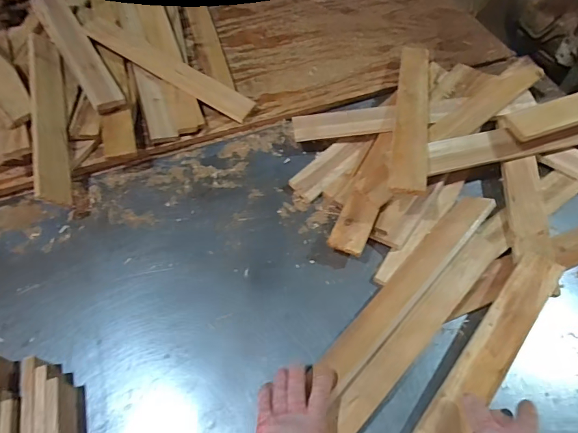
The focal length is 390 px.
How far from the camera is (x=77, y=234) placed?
0.71 m

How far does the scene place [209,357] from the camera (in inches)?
24.00

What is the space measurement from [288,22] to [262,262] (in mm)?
685

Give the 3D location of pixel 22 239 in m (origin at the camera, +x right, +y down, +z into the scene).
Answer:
(-0.464, 0.040, 0.686)

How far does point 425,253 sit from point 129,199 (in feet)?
1.78

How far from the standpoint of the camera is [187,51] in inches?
36.78

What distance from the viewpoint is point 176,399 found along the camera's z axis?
22.61 inches

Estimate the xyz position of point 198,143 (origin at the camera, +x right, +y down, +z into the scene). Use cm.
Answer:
(-18.6, -15.2, 81.4)

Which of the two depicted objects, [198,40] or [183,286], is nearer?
[183,286]

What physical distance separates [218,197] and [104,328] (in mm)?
296

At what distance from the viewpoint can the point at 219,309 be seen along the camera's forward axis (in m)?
0.65

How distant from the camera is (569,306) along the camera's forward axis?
632mm

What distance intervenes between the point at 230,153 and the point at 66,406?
20.12 inches

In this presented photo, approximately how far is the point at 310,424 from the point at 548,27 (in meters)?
1.27

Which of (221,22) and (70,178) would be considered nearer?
(70,178)

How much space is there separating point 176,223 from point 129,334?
0.21 metres

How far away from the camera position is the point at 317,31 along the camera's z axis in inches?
39.71

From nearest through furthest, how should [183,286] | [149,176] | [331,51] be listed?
[183,286] → [149,176] → [331,51]

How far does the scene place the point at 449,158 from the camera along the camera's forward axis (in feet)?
2.34

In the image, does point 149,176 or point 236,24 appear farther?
point 236,24

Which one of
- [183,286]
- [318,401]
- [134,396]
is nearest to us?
[318,401]

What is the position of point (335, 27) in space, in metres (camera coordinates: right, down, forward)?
(0.120, -0.490, 1.023)

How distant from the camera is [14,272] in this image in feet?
2.15
